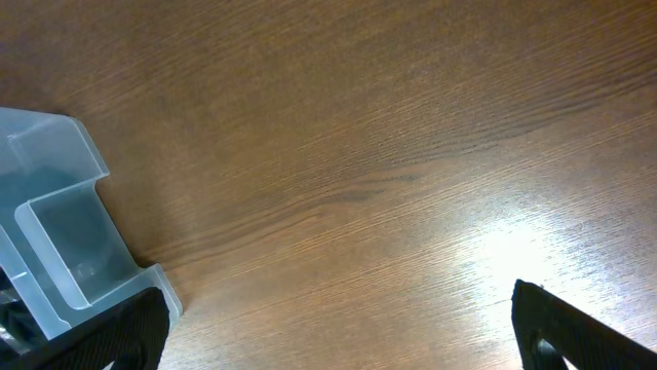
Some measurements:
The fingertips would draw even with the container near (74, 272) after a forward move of 13.5 cm.
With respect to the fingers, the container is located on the left.
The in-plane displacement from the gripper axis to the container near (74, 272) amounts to 20.0 cm left and 10.1 cm down.
